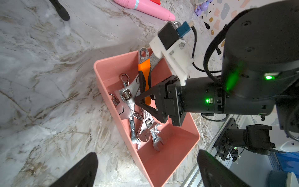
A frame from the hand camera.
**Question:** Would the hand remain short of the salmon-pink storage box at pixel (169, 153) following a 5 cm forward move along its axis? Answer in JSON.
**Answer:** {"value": true}

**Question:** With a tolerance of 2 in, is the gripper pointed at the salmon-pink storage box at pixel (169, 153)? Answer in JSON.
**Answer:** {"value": false}

